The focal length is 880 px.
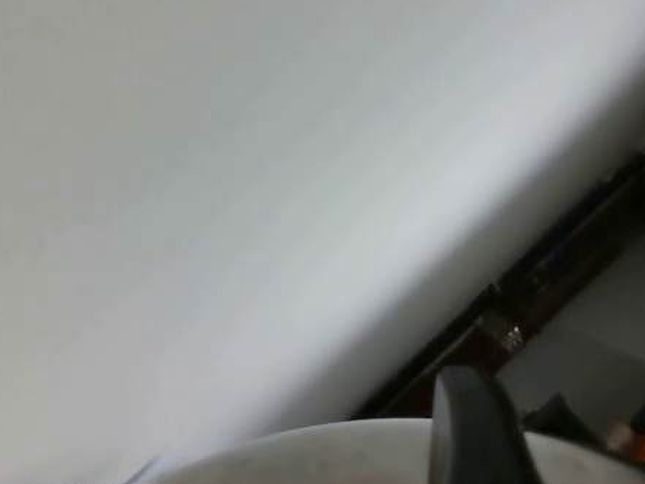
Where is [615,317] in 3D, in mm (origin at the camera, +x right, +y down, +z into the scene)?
(737, 188, 2285)

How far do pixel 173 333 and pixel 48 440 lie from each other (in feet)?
0.448

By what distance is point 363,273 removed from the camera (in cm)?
107.7

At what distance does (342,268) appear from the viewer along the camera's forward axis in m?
0.997

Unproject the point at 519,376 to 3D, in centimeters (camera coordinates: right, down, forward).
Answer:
(49.6, 34.1, 227.8)

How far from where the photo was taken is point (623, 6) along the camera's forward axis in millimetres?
1031

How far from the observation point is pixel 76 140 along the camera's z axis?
0.452m

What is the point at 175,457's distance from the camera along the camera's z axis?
1085 millimetres

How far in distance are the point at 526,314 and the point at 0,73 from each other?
1.978 meters

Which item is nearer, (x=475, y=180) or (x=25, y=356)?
(x=25, y=356)

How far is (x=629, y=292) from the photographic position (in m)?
2.298

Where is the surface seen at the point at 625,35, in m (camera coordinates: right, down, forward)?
(0.380, -0.260, 1.129)

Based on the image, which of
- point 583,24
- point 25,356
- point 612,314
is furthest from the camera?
point 612,314

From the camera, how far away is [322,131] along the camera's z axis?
673mm

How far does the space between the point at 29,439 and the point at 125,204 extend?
0.274m

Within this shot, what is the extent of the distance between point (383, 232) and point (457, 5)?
365mm

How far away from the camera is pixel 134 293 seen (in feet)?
2.108

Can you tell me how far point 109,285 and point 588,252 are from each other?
1804 mm

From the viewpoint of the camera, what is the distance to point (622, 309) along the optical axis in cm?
228.9

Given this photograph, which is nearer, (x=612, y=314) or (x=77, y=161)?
(x=77, y=161)

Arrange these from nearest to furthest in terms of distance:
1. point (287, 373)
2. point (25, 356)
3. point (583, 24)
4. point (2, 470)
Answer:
point (25, 356)
point (2, 470)
point (583, 24)
point (287, 373)

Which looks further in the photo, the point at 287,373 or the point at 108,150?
the point at 287,373

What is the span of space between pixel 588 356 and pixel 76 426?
1753 mm
